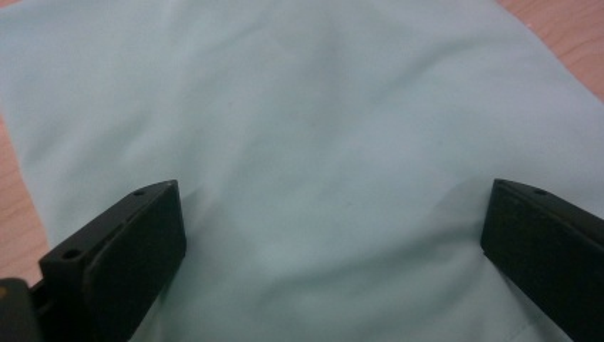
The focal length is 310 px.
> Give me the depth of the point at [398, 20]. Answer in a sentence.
The z-distance from the camera to the point at [398, 20] is 12.8 centimetres.
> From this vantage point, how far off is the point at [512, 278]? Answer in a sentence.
The camera depth at the point at [512, 278] is 7.7 centimetres.
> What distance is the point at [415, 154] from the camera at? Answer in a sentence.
The point at [415, 154] sits 10.7 centimetres from the camera.
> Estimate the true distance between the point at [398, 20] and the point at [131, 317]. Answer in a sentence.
The Euclidean distance from the point at [398, 20] to the point at [131, 317] measures 13.6 centimetres.
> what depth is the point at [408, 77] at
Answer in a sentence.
The point at [408, 77] sits 11.9 centimetres from the camera.
